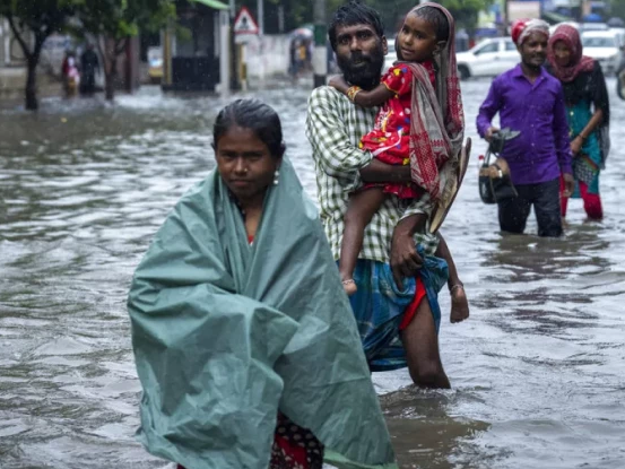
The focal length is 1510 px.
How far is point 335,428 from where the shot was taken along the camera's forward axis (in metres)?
3.98

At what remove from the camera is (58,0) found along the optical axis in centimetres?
2941

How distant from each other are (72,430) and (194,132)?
1797 centimetres

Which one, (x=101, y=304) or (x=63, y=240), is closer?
(x=101, y=304)

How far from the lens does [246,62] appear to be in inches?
2035

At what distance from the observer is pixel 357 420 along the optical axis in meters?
4.03

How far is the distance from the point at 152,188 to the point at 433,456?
945cm

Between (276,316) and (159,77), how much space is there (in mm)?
49396

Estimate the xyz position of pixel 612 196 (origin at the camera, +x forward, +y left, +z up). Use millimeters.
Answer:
(13477, -2678, 344)

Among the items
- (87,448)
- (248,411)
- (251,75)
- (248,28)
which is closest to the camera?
(248,411)

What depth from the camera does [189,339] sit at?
379 centimetres

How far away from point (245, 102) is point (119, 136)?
18.7 m

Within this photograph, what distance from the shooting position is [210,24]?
4619cm

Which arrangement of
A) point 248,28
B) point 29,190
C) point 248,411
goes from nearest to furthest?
point 248,411
point 29,190
point 248,28

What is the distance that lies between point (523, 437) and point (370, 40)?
4.75 feet

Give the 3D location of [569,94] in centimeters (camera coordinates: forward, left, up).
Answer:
(1074, -183, 100)

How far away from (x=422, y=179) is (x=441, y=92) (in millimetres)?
399

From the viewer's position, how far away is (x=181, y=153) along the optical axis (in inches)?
737

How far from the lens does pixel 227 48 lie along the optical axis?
43609 millimetres

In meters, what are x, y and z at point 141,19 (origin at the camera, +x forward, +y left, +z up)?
(36.21, 4.07, 5.12)

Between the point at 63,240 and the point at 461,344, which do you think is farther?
the point at 63,240

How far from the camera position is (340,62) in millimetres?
5100

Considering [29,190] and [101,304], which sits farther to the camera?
[29,190]
